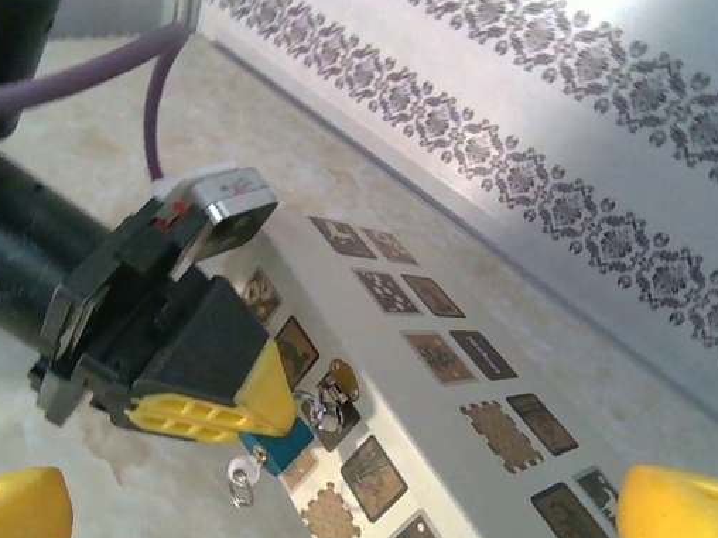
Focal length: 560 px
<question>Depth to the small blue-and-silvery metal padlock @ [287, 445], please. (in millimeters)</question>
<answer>Maybe 236 mm.</answer>
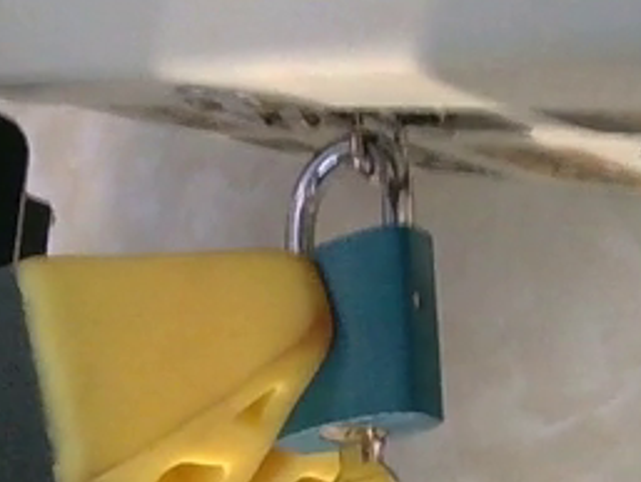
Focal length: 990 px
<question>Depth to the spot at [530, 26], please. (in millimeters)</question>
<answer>Maybe 71 mm.</answer>
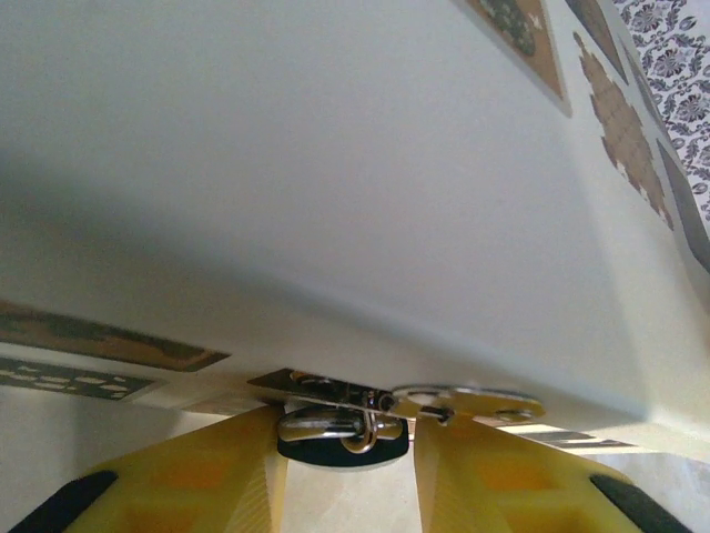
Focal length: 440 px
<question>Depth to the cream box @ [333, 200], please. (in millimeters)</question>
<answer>Maybe 38 mm.</answer>
